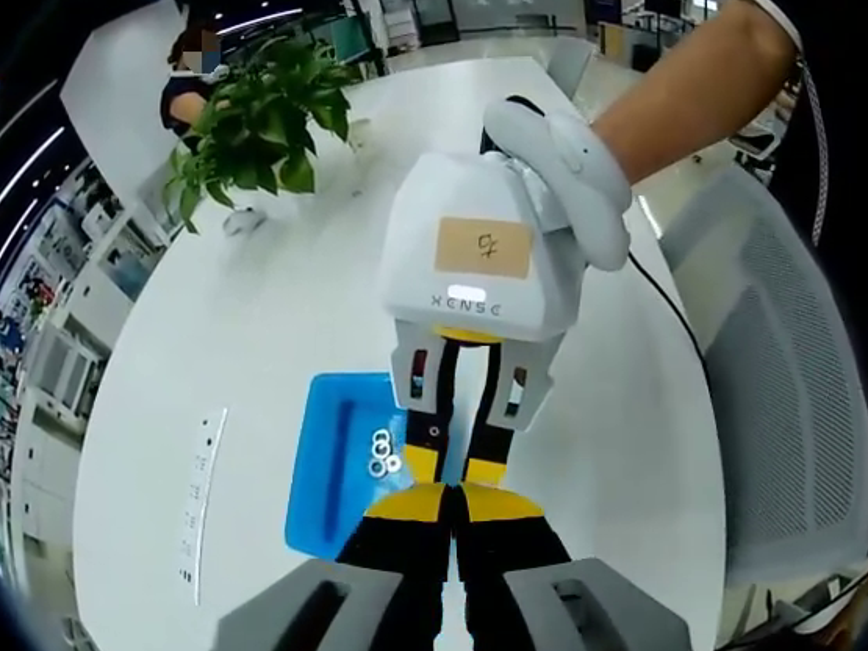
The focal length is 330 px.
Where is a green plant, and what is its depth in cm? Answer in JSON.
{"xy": [254, 146], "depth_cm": 39.3}
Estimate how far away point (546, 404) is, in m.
0.30
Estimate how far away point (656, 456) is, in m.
0.25
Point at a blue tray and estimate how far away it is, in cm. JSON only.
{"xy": [352, 404], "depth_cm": 32.9}
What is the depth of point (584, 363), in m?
0.31
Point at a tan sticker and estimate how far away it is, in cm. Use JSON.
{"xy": [473, 246], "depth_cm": 8.8}
